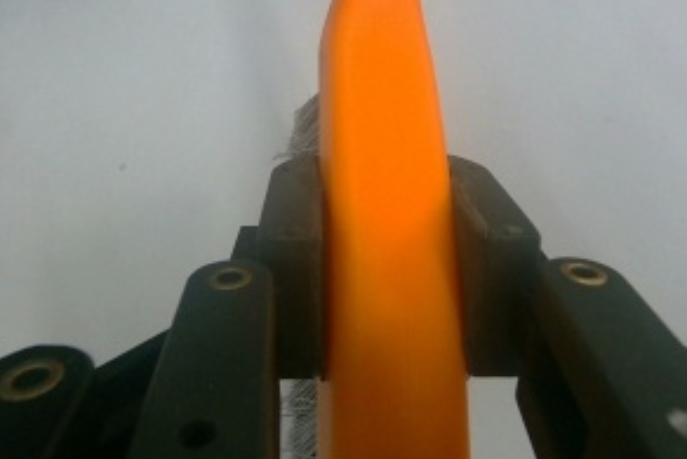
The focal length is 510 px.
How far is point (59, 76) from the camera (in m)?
0.23
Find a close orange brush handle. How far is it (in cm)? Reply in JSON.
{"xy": [391, 391], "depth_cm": 7.5}
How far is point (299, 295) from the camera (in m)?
0.07
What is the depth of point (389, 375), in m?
0.08
